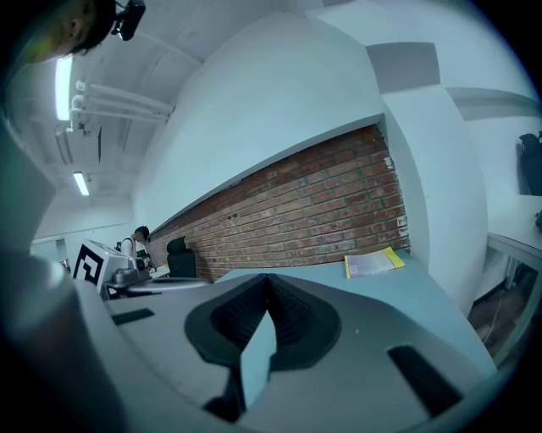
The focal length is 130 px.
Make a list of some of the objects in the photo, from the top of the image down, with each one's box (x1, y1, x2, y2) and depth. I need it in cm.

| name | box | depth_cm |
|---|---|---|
| black office chair | [167, 237, 196, 278] | 118.9 |
| yellow and white booklet | [345, 247, 405, 279] | 44.8 |
| white desk | [150, 266, 170, 279] | 151.5 |

